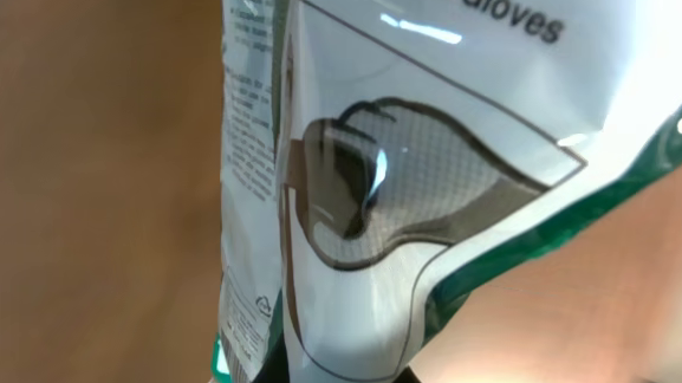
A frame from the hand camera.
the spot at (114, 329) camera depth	367 mm.
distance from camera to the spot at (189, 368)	361 mm.
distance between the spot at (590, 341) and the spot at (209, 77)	464 mm.
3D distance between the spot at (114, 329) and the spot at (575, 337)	445 mm.
